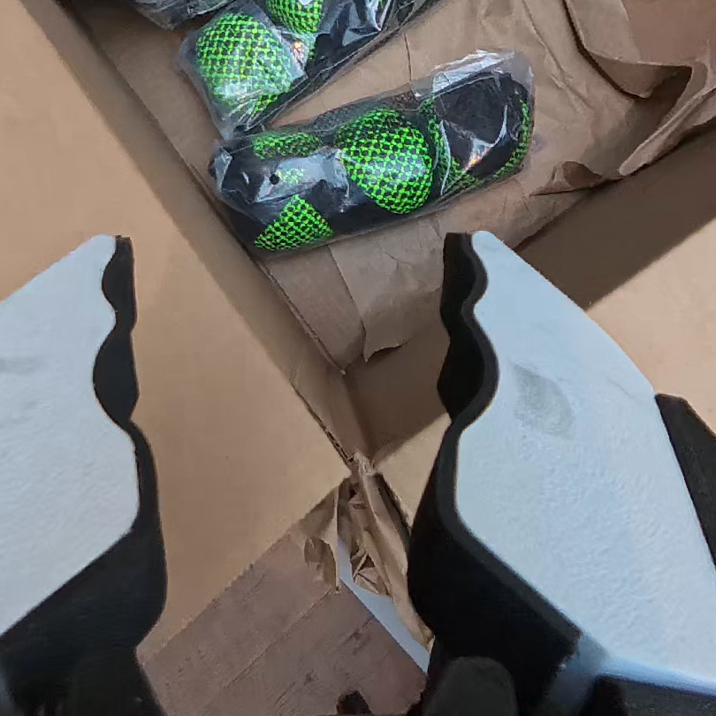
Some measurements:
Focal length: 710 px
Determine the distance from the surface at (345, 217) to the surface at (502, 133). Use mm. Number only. 104
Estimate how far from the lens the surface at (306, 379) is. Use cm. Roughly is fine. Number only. 27
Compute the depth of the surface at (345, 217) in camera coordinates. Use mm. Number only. 427
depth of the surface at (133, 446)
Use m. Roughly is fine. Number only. 0.08
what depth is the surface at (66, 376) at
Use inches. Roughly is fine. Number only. 3
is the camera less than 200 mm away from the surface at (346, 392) no
